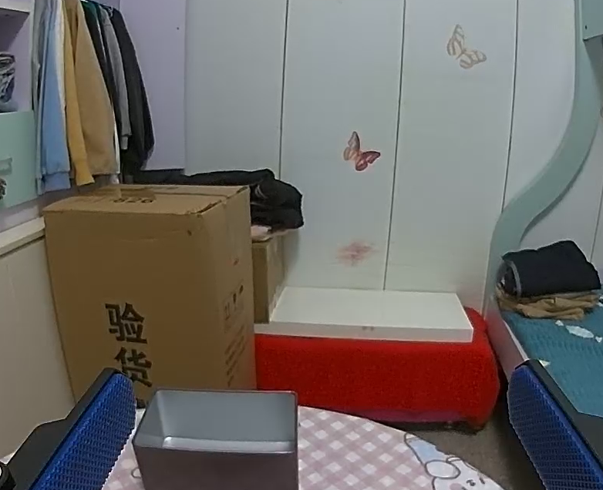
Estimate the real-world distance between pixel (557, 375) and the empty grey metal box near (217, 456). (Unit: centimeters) 101.8 centimeters
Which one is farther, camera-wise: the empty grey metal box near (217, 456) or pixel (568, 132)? pixel (568, 132)
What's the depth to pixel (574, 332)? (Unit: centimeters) 126.7 centimeters
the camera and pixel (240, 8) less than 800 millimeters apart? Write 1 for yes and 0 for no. 0
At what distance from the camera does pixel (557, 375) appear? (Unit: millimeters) 1065 millimeters
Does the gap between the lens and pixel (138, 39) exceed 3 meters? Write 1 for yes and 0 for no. 0
